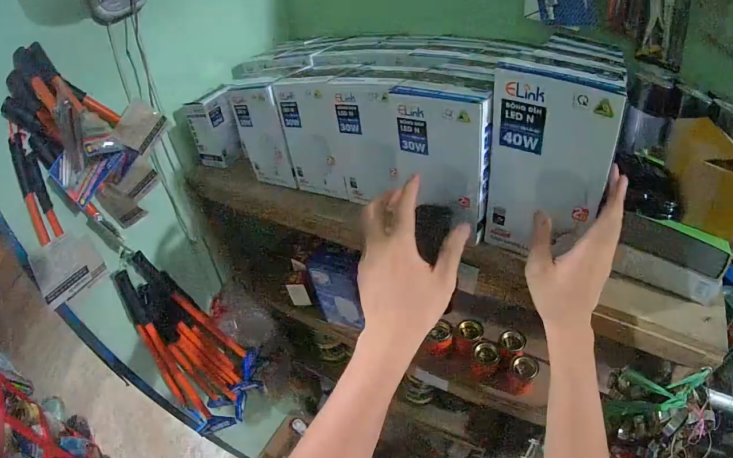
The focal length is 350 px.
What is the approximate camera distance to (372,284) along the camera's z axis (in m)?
0.33

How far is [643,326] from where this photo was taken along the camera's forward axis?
11.02 inches

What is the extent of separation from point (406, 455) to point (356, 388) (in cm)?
88.5

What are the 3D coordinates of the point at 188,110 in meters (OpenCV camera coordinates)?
(-0.377, -0.258, 0.648)

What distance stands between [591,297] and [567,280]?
0.110 ft

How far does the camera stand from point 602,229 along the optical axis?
0.865 feet

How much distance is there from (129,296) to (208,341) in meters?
0.23

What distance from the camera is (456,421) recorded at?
0.85 meters

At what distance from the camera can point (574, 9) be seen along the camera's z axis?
0.45 meters

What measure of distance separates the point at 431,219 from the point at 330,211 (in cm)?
31.4

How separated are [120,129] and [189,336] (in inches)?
18.75

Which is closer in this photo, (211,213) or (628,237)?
(628,237)

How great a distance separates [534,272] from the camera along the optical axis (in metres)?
0.30

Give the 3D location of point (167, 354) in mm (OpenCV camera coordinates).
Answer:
(-472, 269, 687)

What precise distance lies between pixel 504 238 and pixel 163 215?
723mm

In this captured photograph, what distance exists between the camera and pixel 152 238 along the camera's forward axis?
2.430 feet

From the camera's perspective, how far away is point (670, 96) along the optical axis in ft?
1.11

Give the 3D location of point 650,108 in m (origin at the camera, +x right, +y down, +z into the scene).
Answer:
(0.398, -0.195, 0.364)

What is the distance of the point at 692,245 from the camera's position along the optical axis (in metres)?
0.26
